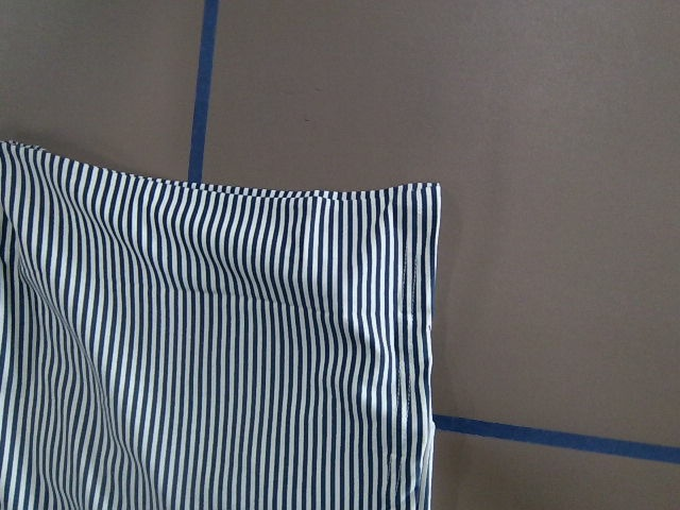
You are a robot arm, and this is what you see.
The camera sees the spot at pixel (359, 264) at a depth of 306 millimetres.
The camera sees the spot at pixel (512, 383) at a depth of 305 millimetres.
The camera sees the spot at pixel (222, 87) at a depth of 332 millimetres.
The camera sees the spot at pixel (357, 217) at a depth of 313 millimetres.
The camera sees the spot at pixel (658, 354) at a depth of 295 millimetres.
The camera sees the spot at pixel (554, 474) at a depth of 301 millimetres.
